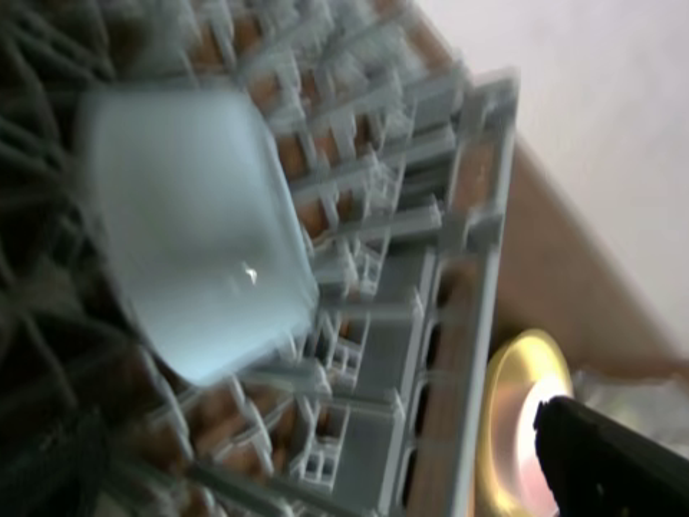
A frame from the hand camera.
gripper advance to level with the yellow plate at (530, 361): 31 cm
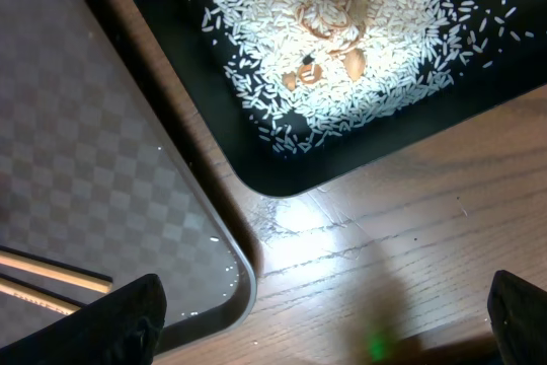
gripper advance to level with the black tray at (538, 60): 12 cm
